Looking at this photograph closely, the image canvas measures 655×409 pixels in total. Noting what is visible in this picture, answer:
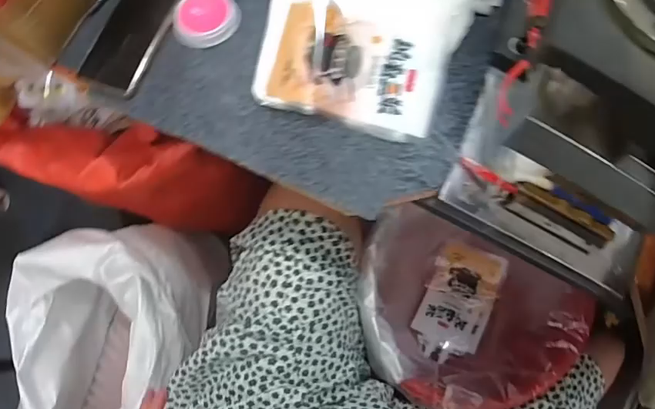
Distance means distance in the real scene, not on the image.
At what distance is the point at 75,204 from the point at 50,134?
581 millimetres

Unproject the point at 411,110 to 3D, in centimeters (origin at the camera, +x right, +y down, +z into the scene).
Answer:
(7.5, -8.1, 40.5)

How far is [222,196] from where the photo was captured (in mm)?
861

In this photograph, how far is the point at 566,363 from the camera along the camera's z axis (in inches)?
20.93

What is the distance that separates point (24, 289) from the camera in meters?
0.561

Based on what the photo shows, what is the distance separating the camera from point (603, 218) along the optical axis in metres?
0.349

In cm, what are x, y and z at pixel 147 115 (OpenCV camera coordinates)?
(-16.6, -8.3, 41.2)

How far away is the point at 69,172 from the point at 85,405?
1.511ft

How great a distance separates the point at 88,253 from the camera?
0.565 meters

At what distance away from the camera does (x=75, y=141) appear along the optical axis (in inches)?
22.61

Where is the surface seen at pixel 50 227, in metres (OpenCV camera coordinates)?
(-0.718, 0.070, 1.090)

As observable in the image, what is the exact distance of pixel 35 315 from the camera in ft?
1.922

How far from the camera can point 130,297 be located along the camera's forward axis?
57.6 centimetres

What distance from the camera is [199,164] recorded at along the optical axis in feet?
2.196
